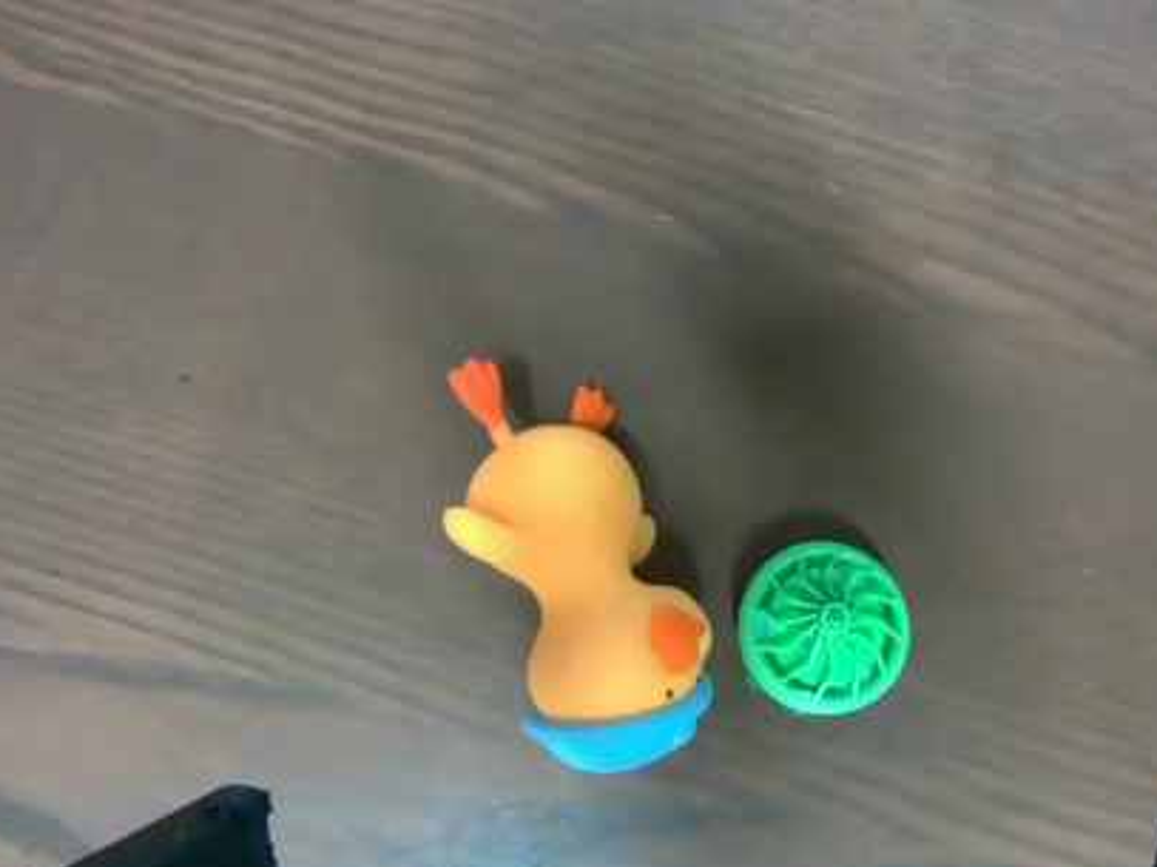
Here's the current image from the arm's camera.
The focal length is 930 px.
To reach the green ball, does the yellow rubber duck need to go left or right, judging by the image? right
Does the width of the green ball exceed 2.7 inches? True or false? false
